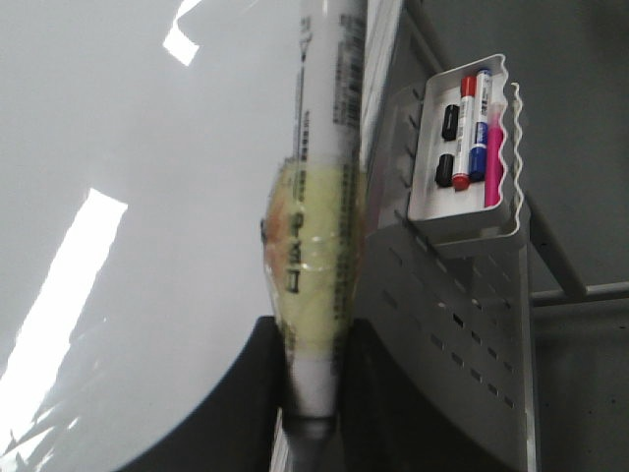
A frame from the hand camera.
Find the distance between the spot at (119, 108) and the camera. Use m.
Depth: 0.279 m.
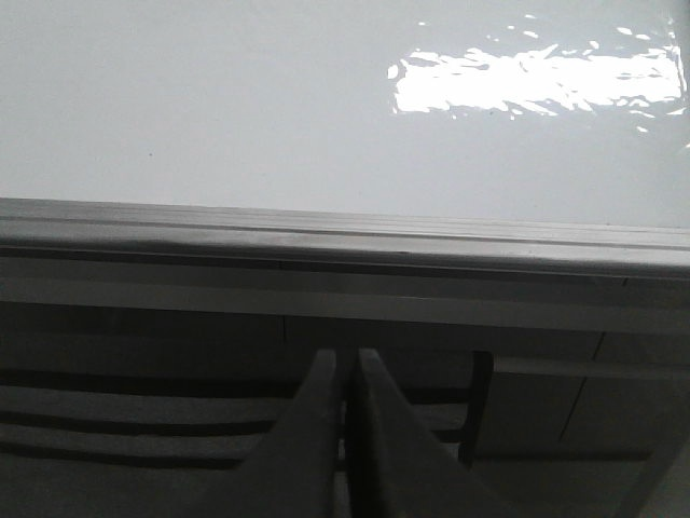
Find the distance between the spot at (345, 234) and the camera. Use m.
Depth: 0.235 m.
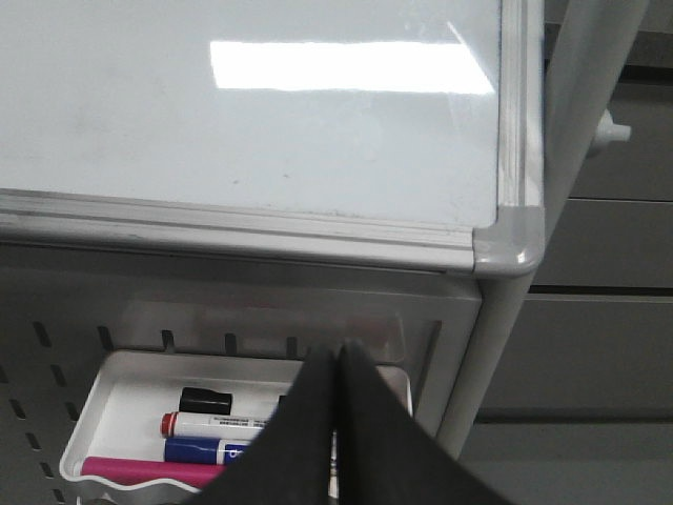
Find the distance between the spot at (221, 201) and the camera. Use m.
Depth: 0.223 m.
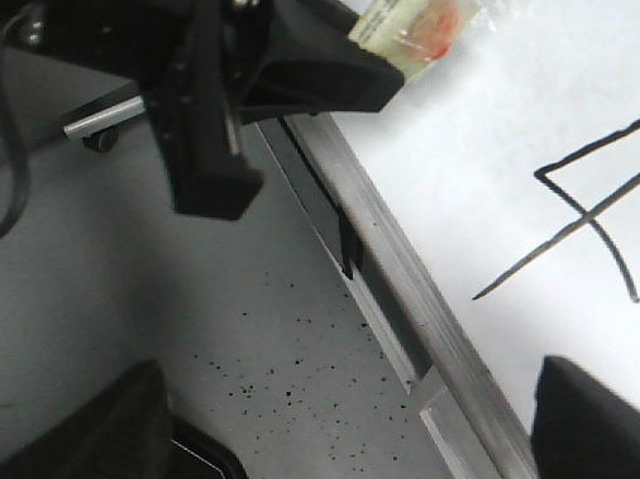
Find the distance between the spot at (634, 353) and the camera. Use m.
Depth: 0.224 m.
